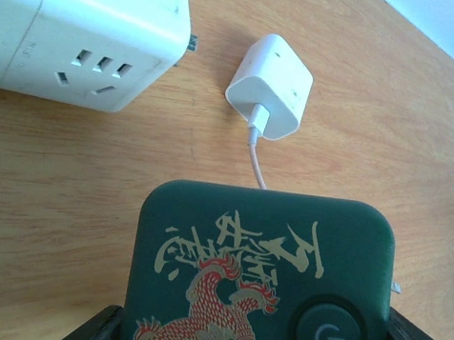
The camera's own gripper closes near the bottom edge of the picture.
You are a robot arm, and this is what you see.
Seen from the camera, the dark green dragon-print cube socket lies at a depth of 0.079 m.
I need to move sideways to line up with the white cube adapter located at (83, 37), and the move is 0.045 m left.
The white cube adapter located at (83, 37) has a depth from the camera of 0.101 m.
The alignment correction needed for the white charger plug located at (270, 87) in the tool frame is 0.010 m right and 0.038 m up.
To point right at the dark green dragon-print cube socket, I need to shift 0.002 m right and 0.013 m up.
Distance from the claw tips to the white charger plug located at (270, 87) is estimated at 0.130 m.
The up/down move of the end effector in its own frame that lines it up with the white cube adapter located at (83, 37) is 0.066 m up.
